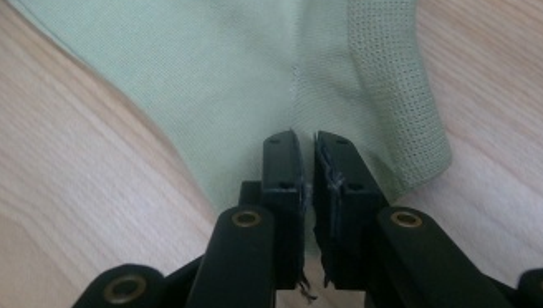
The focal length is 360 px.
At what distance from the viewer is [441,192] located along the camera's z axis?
11.2 centimetres

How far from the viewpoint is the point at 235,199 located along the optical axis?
9.5 cm

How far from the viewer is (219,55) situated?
0.100m

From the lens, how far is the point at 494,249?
0.352 ft

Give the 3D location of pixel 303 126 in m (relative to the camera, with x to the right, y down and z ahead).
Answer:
(0.008, -0.007, 0.094)

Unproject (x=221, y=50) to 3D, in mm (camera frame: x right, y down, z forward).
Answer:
(-14, -29, 101)

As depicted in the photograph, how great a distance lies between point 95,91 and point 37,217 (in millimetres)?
48

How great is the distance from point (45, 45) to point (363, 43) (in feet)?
0.396

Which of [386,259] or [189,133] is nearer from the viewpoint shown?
[386,259]

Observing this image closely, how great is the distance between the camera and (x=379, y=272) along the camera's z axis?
0.234 feet

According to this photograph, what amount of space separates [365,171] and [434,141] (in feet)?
0.063

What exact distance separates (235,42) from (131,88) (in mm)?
35

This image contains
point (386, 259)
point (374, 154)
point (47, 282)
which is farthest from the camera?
point (47, 282)

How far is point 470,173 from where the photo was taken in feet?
0.368

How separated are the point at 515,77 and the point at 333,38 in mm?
70

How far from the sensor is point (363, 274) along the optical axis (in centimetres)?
7.8

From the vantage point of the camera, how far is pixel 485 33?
4.72 inches

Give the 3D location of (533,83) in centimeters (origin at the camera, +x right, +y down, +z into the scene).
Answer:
(8.5, -2.3, 11.5)

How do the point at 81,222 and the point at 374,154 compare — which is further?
the point at 81,222

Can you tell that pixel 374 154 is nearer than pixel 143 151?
Yes

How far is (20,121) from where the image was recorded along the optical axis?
13.0 centimetres

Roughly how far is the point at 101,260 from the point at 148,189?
0.027 m

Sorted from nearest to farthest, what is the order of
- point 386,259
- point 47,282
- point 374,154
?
point 386,259, point 374,154, point 47,282
